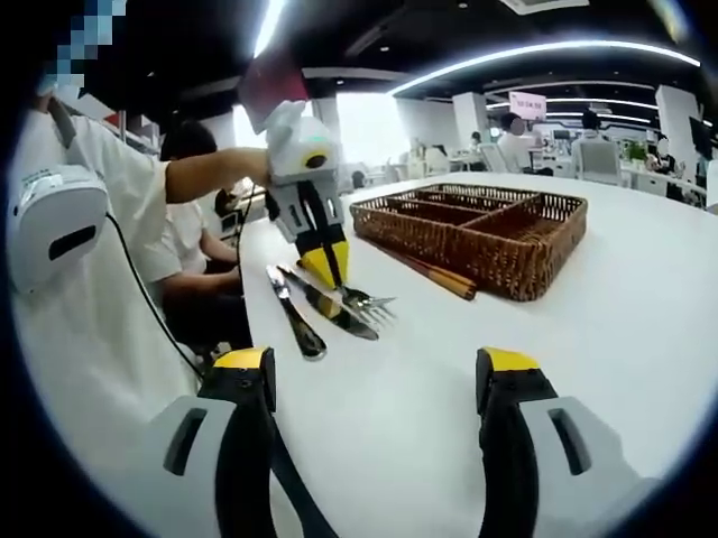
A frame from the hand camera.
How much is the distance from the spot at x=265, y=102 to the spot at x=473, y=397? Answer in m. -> 1.193 metres
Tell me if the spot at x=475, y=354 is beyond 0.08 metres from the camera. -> yes
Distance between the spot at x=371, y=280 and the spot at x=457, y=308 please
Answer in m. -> 0.105 metres
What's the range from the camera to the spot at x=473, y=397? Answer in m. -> 0.107 metres
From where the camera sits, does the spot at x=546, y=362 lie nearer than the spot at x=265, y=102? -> yes
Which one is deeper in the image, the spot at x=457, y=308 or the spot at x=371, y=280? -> the spot at x=371, y=280
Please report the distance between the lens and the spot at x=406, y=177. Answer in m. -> 3.627 metres
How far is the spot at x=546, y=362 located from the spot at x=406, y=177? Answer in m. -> 3.750 metres
